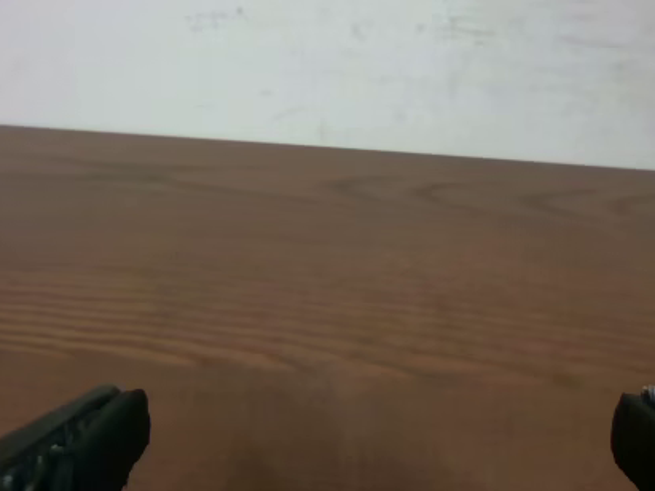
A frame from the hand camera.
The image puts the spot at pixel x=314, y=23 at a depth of 0.53 m.
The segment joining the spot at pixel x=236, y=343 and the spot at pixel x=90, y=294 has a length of 0.12 m.
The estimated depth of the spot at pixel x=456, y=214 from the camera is 0.49 m.
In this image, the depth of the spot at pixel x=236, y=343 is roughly 0.35 m.
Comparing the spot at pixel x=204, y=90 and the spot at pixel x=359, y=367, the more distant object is the spot at pixel x=204, y=90.
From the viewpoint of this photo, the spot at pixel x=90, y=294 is 0.39 m away.
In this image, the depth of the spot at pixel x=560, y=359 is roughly 0.33 m.
